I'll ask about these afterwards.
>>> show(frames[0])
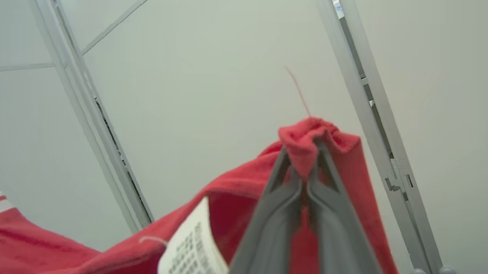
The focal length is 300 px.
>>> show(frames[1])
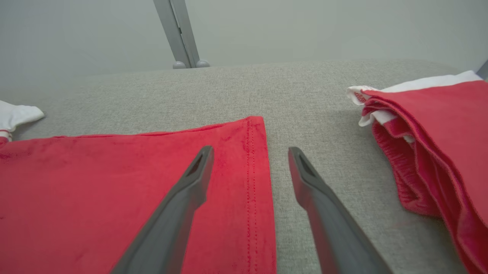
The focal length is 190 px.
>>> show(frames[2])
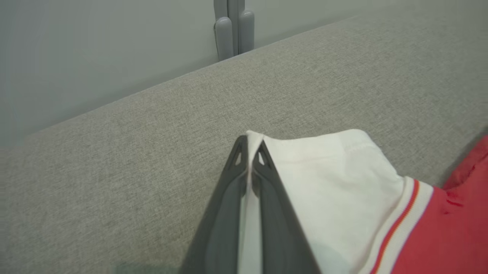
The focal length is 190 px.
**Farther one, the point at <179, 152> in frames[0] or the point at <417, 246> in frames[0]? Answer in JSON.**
{"answer": "point at <179, 152> in frames[0]"}

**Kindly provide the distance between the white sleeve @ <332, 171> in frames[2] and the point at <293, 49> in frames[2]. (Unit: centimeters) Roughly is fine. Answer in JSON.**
{"answer_cm": 14}

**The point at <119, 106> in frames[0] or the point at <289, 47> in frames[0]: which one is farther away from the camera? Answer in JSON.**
{"answer": "point at <119, 106> in frames[0]"}

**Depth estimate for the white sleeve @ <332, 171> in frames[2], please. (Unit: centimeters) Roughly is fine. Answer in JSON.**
{"answer_cm": 13}

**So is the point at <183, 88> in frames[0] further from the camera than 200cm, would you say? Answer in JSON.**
{"answer": false}

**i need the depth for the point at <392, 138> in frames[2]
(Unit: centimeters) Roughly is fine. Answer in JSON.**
{"answer_cm": 14}

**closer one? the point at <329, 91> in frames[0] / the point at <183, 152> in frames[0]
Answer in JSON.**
{"answer": "point at <329, 91> in frames[0]"}

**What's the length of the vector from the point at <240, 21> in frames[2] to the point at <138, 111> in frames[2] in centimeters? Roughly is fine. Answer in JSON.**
{"answer_cm": 38}

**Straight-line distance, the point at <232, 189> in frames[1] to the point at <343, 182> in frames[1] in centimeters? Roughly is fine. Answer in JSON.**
{"answer_cm": 8}

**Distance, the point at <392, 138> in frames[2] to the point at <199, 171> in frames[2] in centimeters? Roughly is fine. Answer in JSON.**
{"answer_cm": 15}

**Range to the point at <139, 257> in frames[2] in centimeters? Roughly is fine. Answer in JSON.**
{"answer_cm": 11}

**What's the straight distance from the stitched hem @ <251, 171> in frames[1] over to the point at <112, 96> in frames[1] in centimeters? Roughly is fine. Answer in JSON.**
{"answer_cm": 21}

